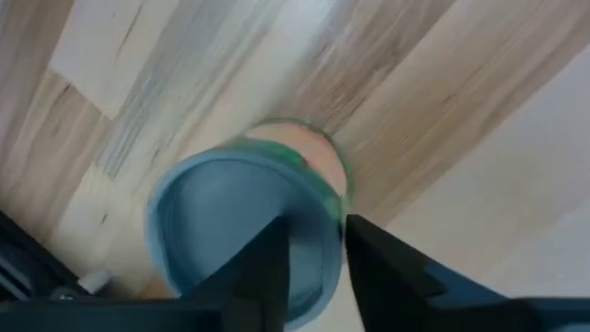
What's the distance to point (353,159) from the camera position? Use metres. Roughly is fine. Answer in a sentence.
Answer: In this image, the depth of point (353,159) is roughly 0.15 metres.
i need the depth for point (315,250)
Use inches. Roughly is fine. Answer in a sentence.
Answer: From where the picture was taken, point (315,250) is about 4 inches away.
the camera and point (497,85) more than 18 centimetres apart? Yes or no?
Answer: No.
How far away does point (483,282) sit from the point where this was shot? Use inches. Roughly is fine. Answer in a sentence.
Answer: Point (483,282) has a depth from the camera of 6 inches.
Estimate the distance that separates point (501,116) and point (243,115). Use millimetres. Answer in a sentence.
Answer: As the crow flies, point (501,116) to point (243,115) is 105 millimetres.
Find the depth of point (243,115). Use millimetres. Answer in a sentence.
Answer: Relative to the camera, point (243,115) sits at a depth of 156 millimetres.
